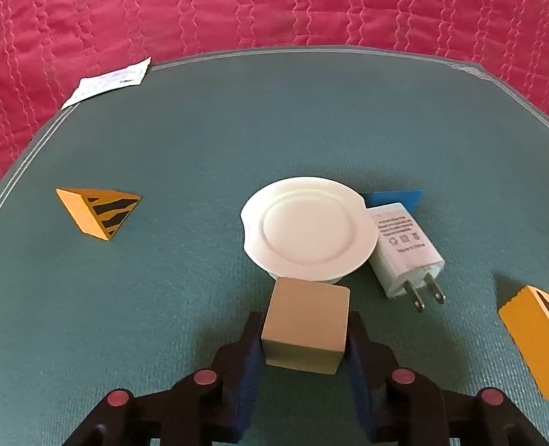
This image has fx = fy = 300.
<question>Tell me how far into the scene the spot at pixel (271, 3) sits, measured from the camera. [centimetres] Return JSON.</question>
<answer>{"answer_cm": 42.1}</answer>
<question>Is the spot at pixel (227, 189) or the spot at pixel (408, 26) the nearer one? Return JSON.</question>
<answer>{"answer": "spot at pixel (227, 189)"}</answer>
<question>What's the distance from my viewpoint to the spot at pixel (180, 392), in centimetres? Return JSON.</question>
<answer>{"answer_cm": 6.9}</answer>
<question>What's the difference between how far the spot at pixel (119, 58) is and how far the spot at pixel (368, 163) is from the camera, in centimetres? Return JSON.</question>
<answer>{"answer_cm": 23.6}</answer>
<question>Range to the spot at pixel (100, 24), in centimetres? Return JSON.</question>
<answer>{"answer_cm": 39.1}</answer>
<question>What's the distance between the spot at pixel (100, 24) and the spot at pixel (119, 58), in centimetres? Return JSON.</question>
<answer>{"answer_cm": 8.7}</answer>
